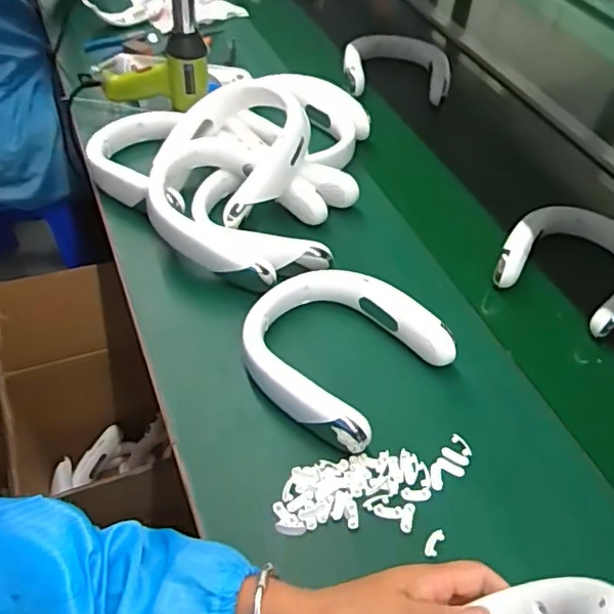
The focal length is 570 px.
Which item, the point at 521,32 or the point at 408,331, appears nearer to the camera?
the point at 408,331

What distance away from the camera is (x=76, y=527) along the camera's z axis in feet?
1.357

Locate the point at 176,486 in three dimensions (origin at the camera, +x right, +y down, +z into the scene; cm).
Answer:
(-17.3, 24.0, 75.9)

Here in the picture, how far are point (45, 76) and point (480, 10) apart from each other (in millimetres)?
1721

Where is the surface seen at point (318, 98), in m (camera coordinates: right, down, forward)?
(0.022, -0.363, 1.036)

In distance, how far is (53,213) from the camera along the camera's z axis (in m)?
1.769

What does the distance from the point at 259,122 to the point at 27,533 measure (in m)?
0.697

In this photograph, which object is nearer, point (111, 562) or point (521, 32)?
point (111, 562)

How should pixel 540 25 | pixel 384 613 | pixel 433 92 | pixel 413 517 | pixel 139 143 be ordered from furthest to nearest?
1. pixel 540 25
2. pixel 433 92
3. pixel 139 143
4. pixel 413 517
5. pixel 384 613

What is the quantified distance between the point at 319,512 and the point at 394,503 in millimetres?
75

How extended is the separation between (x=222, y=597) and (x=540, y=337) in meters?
0.581

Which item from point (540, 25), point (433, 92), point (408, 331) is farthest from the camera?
point (540, 25)

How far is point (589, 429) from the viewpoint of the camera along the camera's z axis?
0.692 meters

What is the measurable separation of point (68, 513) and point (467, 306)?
53.1 cm

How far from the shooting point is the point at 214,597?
37.6cm

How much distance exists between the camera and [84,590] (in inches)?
15.65

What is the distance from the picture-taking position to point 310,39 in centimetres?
161.5

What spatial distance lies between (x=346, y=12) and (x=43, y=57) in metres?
1.447

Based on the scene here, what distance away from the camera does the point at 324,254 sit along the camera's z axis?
2.448 feet

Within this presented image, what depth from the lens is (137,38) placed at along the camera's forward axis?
1187mm

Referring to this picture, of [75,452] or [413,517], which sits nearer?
[413,517]

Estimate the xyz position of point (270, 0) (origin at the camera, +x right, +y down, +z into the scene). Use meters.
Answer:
(-0.093, -0.806, 1.587)

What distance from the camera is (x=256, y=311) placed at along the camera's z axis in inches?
26.02
